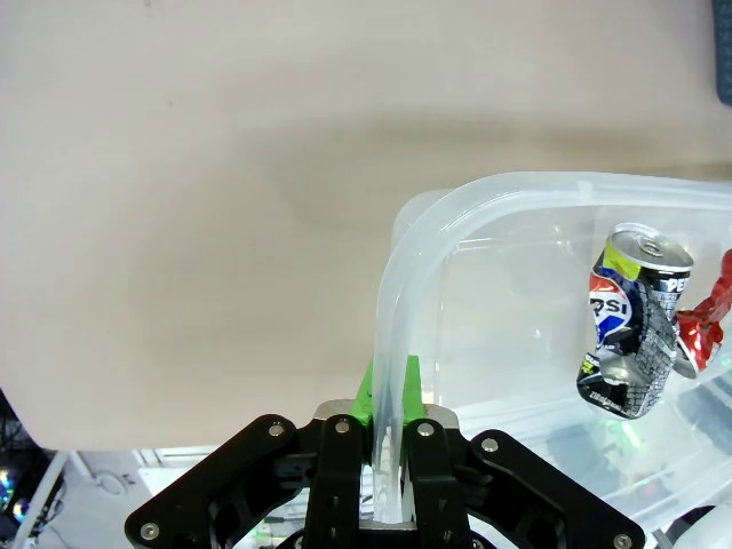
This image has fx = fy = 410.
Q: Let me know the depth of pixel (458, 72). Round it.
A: About 0.29 meters.
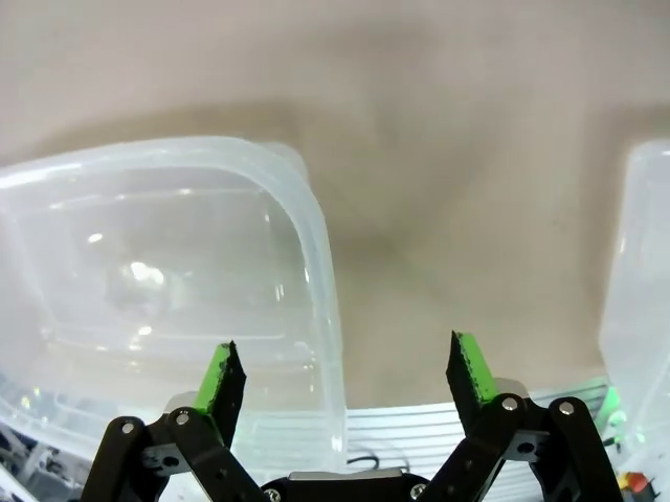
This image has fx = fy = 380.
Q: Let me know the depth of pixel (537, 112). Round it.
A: About 0.18 meters.
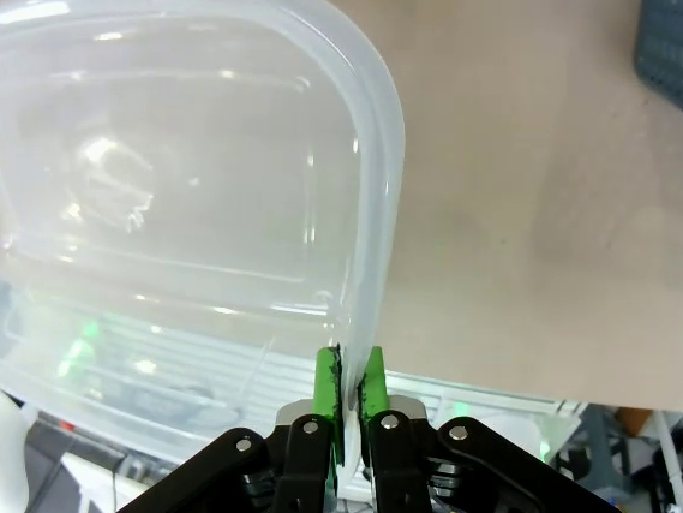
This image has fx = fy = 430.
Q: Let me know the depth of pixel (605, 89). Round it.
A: About 0.23 meters.
